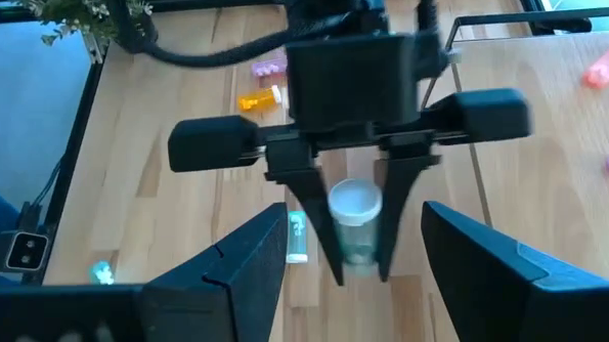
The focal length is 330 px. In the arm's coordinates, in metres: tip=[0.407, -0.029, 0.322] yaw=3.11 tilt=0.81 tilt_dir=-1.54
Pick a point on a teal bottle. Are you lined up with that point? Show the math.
Teal bottle: pixel (353, 219)
Going straight down, the gripper lands at: (356, 261)
Offset right in the image ≈ -0.002 m
Offset up in the image ≈ 0.018 m
Image right, in the arm's axes = (cos(yaw), sin(yaw)) = (cos(3.11), sin(3.11)) = (-1.000, 0.032)
Image up, in the arm's axes = (-sin(yaw), cos(yaw)) = (-0.032, -1.000)
Move = offset right × image right + offset up × image up = -0.002 × (-1.000, 0.032) + 0.018 × (-0.032, -1.000) = (0.001, -0.018) m
New position = tip + move = (0.407, -0.029) + (0.001, -0.018) = (0.408, -0.047) m
Length of the move = √(0.001² + (-0.018)²) = 0.018 m
Lined up (within 0.02 m)? 0.018 < 0.02, so yes
